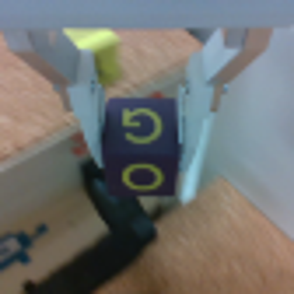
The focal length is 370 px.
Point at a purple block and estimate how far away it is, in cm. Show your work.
Location: (141, 148)
Edges: (103, 147), (176, 147)
Size in the image = 176 - 103 = 73 px
Actual size: about 3.3 cm
Depth = focal length * actual size / size in the image = 370 * 3.3 / 73 = 16.7 cm
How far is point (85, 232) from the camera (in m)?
0.363
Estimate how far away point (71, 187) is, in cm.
29.8
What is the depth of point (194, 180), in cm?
48.0
